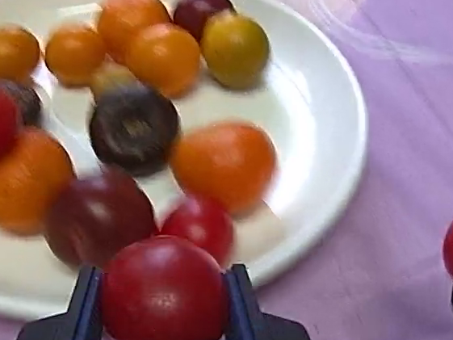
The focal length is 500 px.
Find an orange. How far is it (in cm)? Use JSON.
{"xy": [17, 190], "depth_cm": 18.9}
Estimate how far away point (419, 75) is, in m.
0.290
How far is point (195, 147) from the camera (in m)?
0.197
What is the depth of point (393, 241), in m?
0.210
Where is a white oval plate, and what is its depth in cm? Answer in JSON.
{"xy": [309, 102], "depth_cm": 25.7}
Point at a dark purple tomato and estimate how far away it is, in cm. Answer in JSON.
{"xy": [102, 211], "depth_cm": 17.1}
